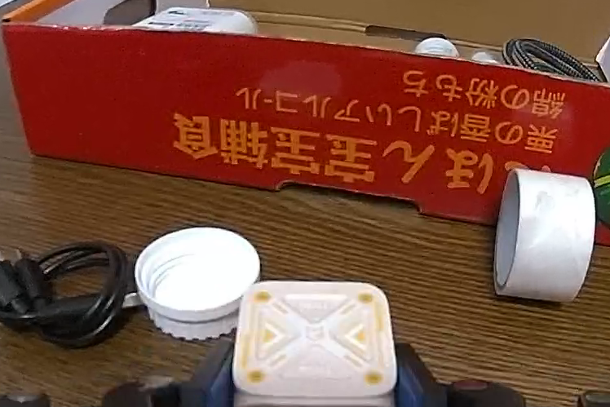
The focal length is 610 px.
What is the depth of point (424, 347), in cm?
19.1
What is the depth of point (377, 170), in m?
0.24
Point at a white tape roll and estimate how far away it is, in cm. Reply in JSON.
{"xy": [545, 236], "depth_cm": 18.2}
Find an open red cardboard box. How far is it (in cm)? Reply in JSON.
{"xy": [313, 148], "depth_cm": 24.0}
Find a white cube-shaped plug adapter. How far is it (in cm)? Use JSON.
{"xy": [313, 347], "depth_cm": 13.0}
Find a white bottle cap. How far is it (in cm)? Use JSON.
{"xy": [196, 278], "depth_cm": 19.3}
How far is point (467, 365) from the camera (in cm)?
18.5
